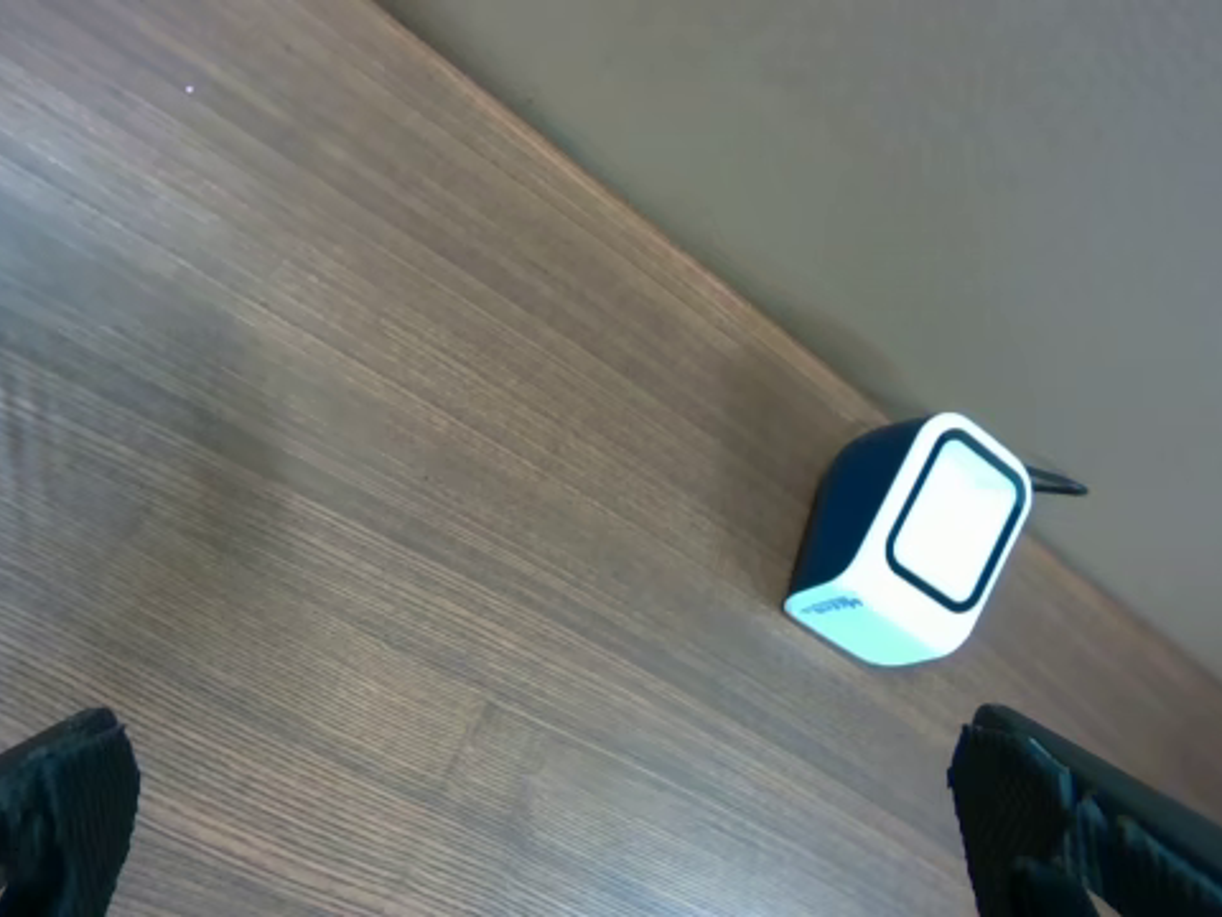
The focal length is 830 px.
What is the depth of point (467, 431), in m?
0.403
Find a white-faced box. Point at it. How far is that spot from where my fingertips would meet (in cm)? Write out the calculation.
Where the fingertips would meet: at (540, 753), depth ≈ 9.5 cm
White-faced box: at (922, 500), depth ≈ 42.6 cm
Ahead = object depth - fingertip depth = 42.6 - 9.5 = 33.1 cm
Right of the fingertips ≈ 19.5 cm
Down from the fingertips ≈ -1.3 cm
Total distance = √(ahead² + right² + down²) = √(33.1² + 19.5² + (-1.3)²) = 38.4 cm
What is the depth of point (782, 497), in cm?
48.6
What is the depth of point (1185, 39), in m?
0.303
